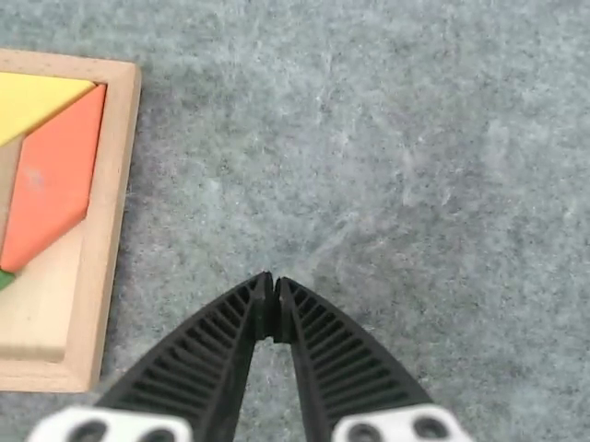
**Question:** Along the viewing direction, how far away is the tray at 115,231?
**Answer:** about 16 centimetres

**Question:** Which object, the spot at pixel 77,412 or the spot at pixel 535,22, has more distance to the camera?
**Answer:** the spot at pixel 535,22

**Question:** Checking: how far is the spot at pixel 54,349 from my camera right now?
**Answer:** about 15 centimetres

